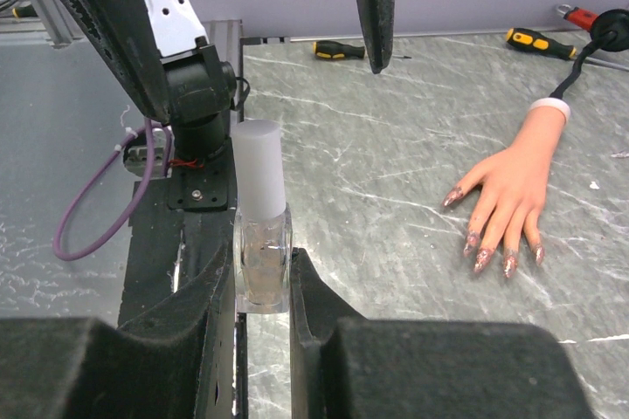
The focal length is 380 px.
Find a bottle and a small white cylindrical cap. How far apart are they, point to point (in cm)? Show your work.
Bottle: at (262, 226), depth: about 12.8 cm
Small white cylindrical cap: at (257, 133), depth: about 11.4 cm
Difference across the image: about 2.9 cm
Depth difference = 12.8 - 11.4 = 1.4 cm
Total distance = sqrt(difference across the image^2 + depth difference^2) = sqrt(2.9^2 + 1.4^2) = 3.2 cm
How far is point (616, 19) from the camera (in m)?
0.569
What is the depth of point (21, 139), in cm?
51.1
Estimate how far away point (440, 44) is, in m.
0.627
